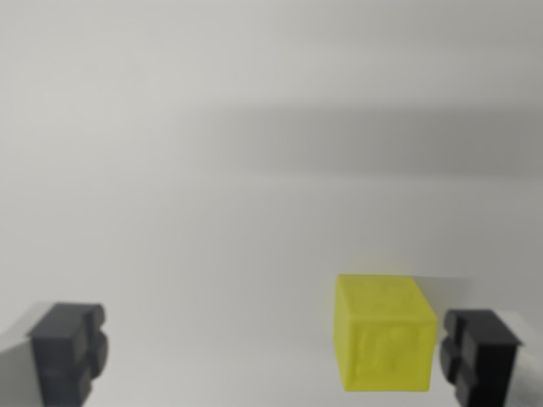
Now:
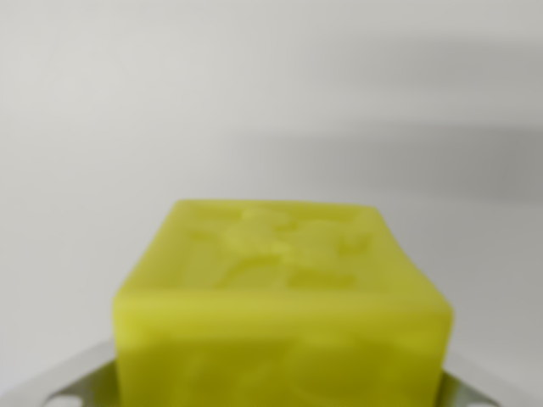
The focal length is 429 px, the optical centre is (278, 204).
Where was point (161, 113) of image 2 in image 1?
[235, 272]
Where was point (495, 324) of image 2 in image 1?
out of view
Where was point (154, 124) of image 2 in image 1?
[227, 284]
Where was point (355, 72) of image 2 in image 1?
[463, 224]
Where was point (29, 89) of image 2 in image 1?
[83, 254]
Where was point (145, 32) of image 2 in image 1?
[217, 189]
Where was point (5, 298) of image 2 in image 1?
out of view
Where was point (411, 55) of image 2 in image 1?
[529, 204]
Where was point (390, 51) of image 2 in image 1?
[505, 200]
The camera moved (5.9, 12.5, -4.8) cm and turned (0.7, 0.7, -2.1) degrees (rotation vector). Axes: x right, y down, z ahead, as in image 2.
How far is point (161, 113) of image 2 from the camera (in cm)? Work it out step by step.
Match in image 1: (235, 272)
Lens distortion: small
With the camera's turn undone = (235, 272) rotated by (-0.7, -0.7, 2.1) degrees = (227, 276)
Parallax in y = 276 - 113 = 163 px
Pixels from centre = 276 - 204 = 72 px
Depth = (focal length × move down - pixels from centre × move ahead) / parallax = (429 × 12.5 - 72 × (-4.8)) / 163 = (5362.5 - (-345.6)) / 163 = 5708.1 / 163 = 35.0 cm
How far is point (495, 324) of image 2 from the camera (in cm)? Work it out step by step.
Match in image 1: out of view, so can't triangulate
Depth by eye ≈ 38.9 cm
